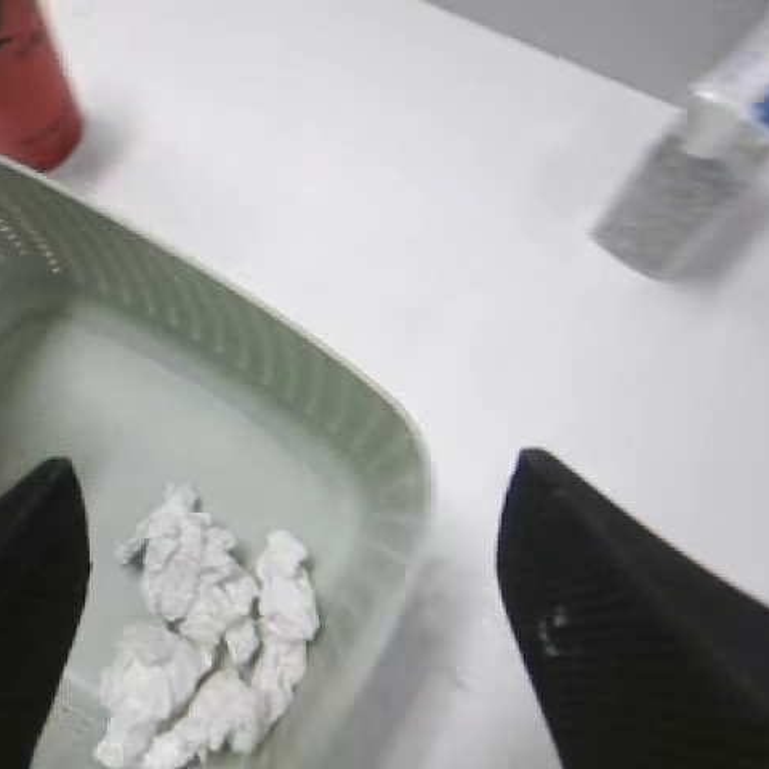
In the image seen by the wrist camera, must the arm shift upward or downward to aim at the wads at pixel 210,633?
down
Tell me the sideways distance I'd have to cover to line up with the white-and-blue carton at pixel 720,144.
14.9 cm to the right
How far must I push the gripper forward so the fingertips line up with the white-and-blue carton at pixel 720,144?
approx. 17.6 cm
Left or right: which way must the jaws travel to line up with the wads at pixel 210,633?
left
